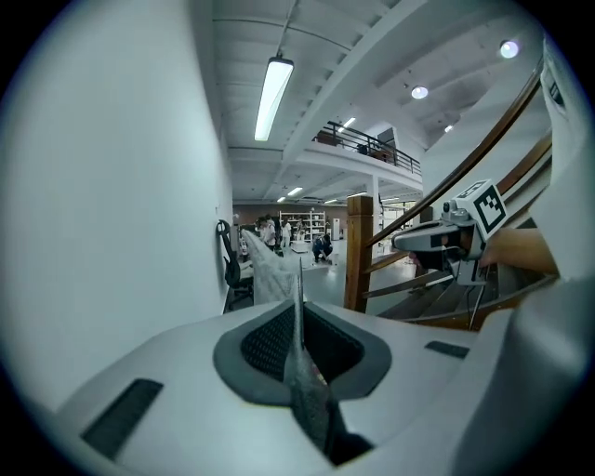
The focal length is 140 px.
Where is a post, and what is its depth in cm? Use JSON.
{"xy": [360, 207], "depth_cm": 98.9}
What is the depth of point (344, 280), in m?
2.630
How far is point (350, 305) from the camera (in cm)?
114.6
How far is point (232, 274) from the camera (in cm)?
155.3
